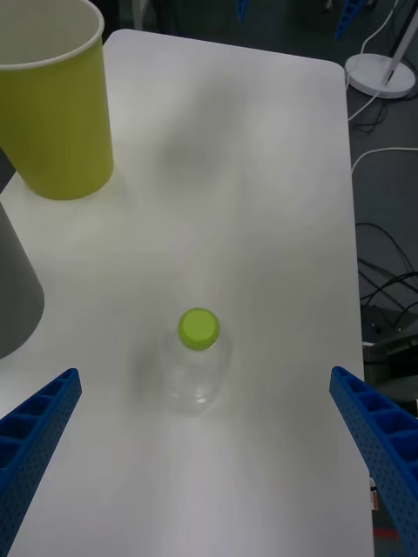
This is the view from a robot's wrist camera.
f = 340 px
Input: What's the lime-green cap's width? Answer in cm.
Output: 3.0 cm
